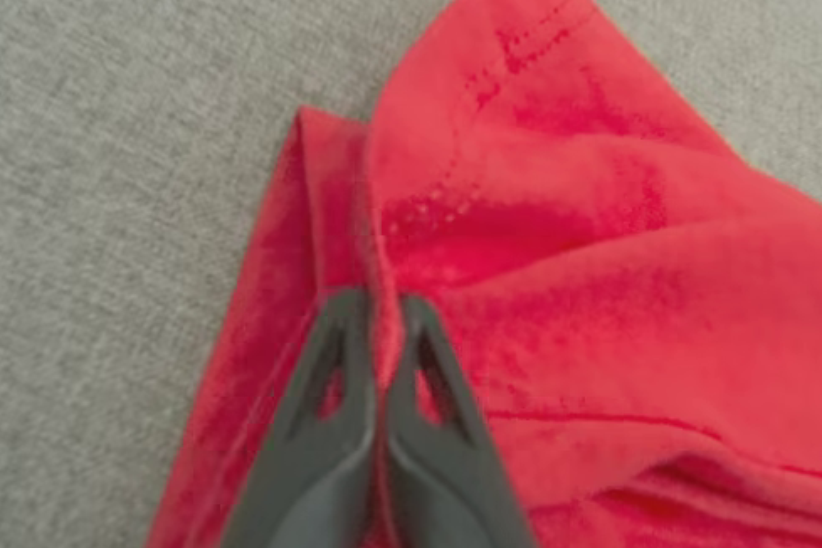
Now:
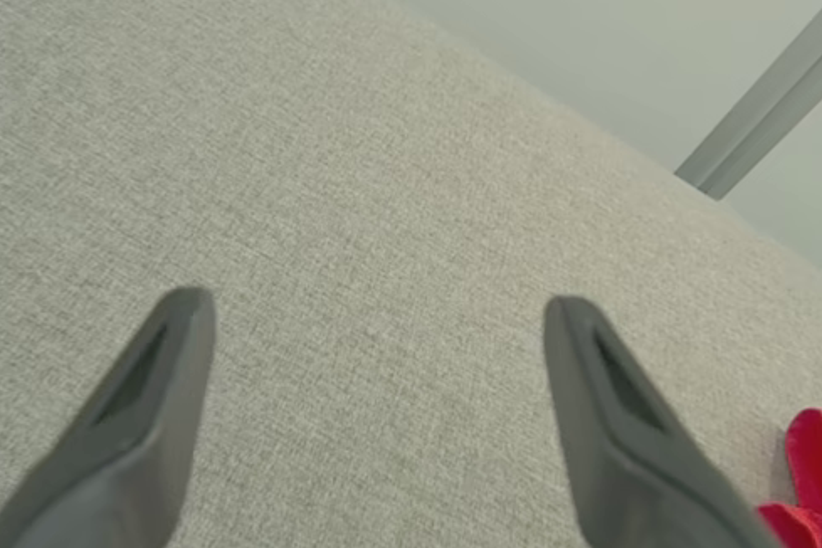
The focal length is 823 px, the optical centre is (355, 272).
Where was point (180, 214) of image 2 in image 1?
out of view
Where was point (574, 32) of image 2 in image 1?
out of view
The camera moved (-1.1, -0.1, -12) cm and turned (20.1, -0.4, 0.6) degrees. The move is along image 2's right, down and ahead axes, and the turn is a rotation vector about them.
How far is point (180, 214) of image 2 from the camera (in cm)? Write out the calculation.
In image 1: out of view, so can't triangulate
Depth by eye: about 25.5 cm
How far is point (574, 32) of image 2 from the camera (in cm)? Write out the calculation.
In image 1: out of view, so can't triangulate
Depth by eye: about 74.9 cm
